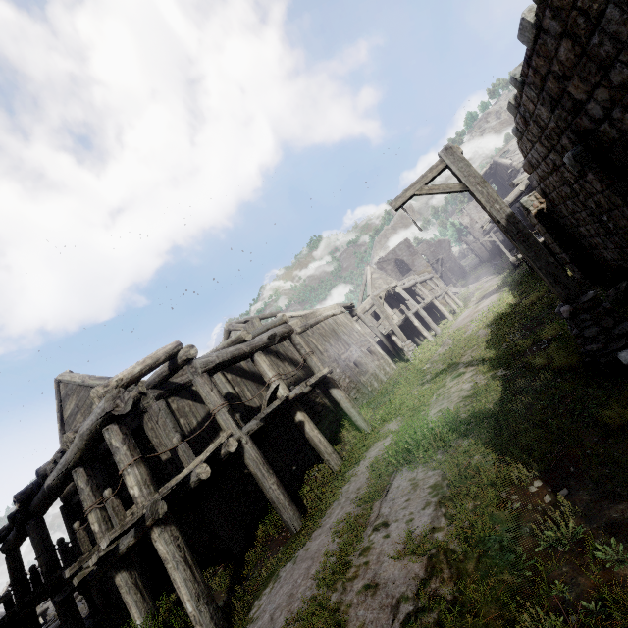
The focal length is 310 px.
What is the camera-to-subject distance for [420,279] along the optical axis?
104ft

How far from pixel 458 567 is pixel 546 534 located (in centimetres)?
98

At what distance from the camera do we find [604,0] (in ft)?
12.2

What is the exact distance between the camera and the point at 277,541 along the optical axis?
299 inches

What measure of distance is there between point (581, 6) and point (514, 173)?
32.2 m

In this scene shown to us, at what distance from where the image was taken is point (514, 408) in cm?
594

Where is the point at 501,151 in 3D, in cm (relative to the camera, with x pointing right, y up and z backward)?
(1995, 1724, -3334)

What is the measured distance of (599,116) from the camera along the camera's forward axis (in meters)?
5.21

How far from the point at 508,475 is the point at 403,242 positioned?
44099mm

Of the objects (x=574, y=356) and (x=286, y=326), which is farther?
(x=286, y=326)

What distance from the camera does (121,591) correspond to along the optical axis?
266 inches

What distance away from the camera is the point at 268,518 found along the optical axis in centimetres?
856

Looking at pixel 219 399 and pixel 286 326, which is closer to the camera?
pixel 219 399

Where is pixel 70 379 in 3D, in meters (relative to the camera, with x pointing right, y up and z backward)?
(-9.20, -2.46, -11.85)

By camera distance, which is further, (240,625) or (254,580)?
(254,580)

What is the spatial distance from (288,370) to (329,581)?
970 cm

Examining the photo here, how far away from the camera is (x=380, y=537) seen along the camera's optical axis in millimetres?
4789

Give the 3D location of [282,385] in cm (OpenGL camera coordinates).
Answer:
(-101, -225, -993)

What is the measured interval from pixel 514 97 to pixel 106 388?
11438mm

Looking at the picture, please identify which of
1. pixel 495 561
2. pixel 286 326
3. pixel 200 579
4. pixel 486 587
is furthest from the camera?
pixel 286 326

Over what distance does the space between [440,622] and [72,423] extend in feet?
48.3

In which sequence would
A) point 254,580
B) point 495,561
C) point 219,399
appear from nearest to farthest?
point 495,561 < point 254,580 < point 219,399

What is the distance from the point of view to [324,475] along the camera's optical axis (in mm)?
9461
